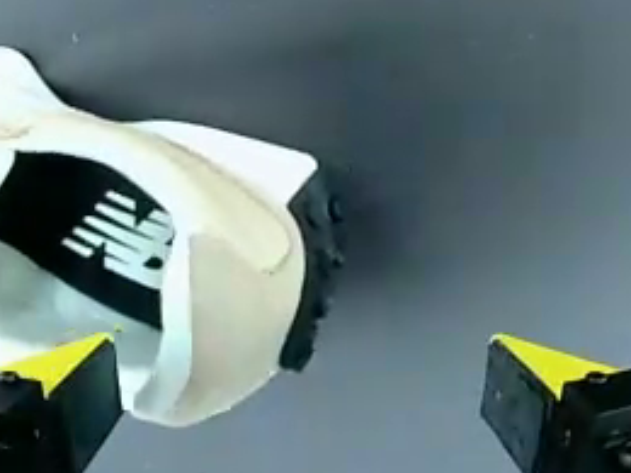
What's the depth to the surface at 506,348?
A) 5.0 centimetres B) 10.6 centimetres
B
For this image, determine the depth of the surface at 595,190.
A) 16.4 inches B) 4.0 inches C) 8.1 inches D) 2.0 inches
C
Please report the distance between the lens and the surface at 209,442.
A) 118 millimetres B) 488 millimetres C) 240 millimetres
C
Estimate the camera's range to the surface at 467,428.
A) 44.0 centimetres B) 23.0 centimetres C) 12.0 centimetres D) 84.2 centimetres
B
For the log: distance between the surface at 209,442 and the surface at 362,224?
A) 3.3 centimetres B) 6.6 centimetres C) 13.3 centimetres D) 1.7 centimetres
C
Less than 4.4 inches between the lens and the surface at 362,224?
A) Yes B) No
B
